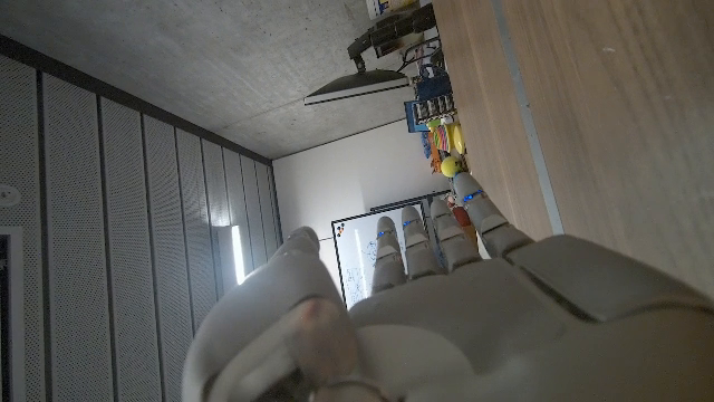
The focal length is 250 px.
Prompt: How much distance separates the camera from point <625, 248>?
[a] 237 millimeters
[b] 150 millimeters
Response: [b]

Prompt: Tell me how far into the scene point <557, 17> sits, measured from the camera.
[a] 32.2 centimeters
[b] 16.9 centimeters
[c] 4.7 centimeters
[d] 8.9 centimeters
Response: [b]

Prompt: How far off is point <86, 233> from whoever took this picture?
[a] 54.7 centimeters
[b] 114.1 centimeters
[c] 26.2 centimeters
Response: [b]

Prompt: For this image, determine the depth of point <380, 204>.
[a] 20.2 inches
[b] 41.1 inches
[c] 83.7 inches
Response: [c]

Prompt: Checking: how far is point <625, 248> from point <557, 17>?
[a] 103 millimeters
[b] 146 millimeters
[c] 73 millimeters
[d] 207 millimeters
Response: [b]

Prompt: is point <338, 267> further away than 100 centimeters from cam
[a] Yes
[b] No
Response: [a]

